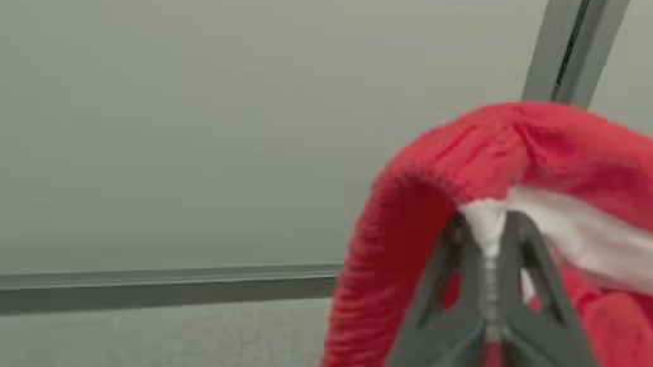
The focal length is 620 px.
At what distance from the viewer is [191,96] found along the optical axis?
0.451 meters

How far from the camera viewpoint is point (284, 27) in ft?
1.388

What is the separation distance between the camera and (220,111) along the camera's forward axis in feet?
1.511

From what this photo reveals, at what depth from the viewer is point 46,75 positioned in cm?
43.6

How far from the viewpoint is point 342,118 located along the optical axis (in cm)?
46.8

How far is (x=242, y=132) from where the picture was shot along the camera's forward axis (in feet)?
1.548

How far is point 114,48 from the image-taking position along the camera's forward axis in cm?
42.8
